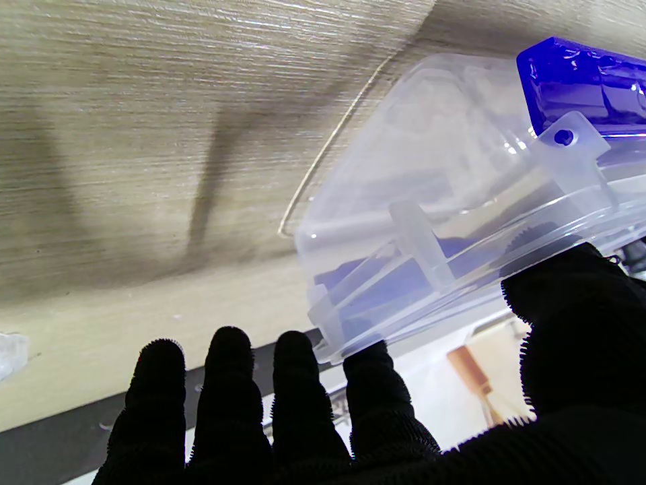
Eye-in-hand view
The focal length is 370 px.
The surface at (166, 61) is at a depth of 8 centimeters.
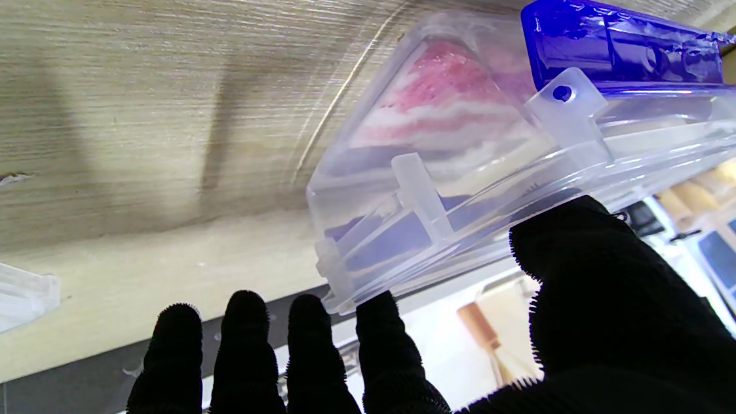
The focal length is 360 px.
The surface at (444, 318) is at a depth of 65 centimeters.
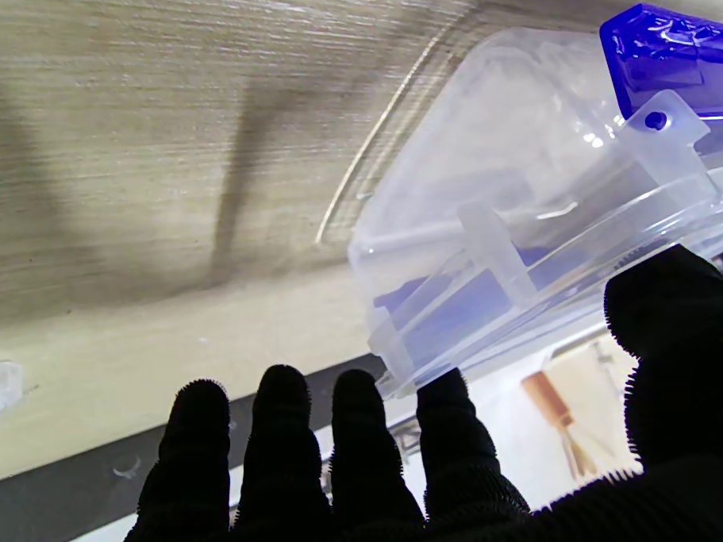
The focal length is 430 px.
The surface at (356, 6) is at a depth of 9 centimeters.
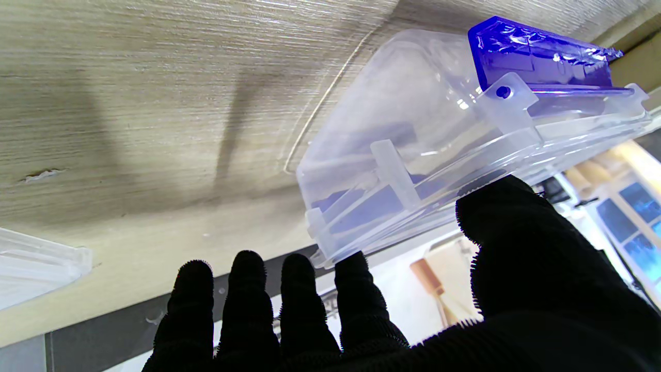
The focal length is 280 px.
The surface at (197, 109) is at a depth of 11 centimeters.
